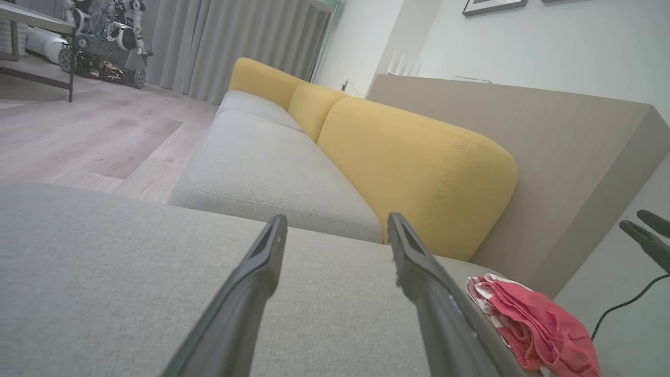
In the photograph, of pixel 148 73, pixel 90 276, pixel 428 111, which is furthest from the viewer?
pixel 148 73

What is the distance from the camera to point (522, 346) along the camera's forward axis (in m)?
0.351

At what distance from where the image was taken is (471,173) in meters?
0.681

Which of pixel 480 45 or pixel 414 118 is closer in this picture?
pixel 414 118

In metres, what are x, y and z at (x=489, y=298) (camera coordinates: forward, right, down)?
(0.393, 0.241, 0.154)

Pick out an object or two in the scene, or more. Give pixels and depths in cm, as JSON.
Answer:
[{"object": "wooden panel", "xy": [549, 156], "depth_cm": 73.7}, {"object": "garment", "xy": [533, 324], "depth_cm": 33.7}]

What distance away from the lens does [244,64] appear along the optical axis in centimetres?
256.2

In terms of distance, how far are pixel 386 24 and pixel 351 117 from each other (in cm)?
106.8

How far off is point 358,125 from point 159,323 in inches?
43.09

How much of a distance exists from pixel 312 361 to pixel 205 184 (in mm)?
471

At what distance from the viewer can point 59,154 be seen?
102.7 centimetres

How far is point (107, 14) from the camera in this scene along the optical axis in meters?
2.366

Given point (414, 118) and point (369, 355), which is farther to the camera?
point (414, 118)

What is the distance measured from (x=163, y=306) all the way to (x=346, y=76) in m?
2.443

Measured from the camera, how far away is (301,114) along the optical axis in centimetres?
211.2

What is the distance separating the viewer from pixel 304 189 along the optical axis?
70.6 cm

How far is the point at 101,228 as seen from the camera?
301mm

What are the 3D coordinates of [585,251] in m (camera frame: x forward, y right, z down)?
(0.767, 0.784, 0.162)
